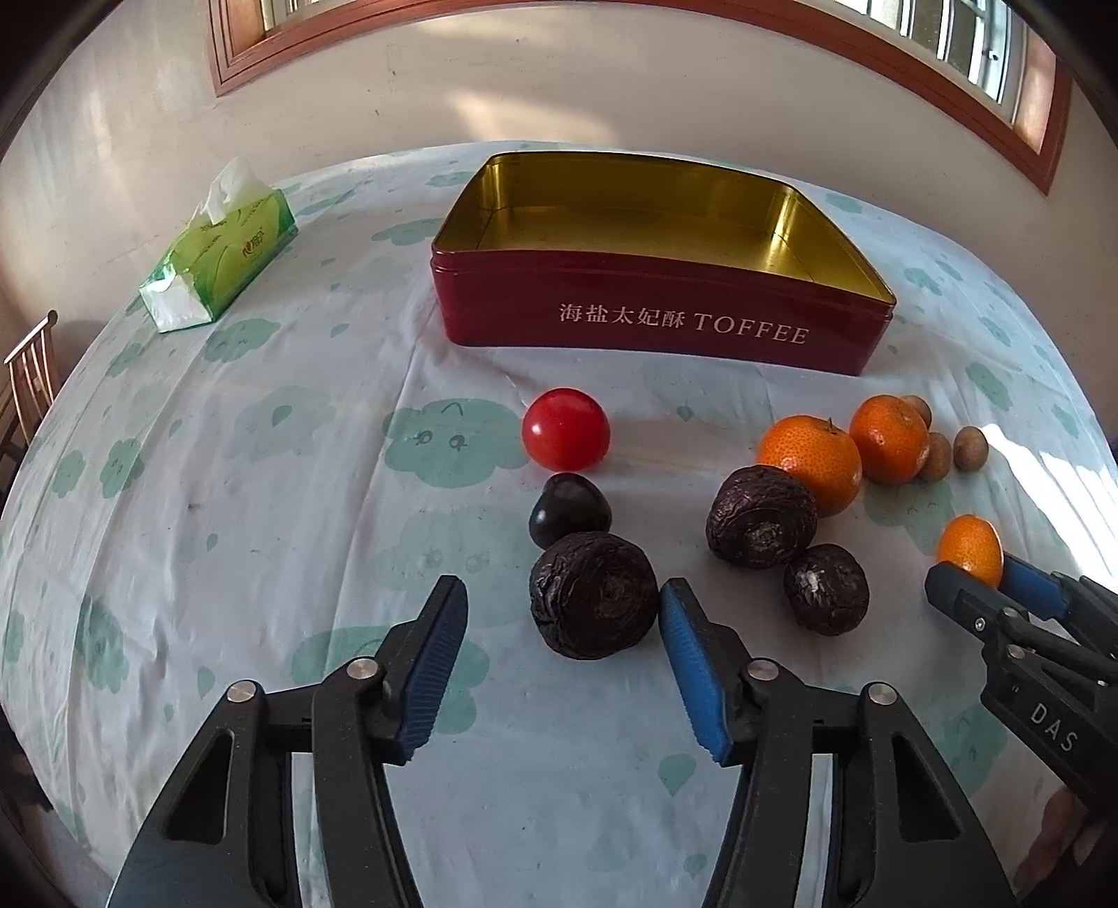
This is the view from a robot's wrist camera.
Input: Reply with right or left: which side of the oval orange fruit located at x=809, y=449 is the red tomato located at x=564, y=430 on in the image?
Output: left
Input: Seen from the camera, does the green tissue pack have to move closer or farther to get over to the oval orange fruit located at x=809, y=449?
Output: closer
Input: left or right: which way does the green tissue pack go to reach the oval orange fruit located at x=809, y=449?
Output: right
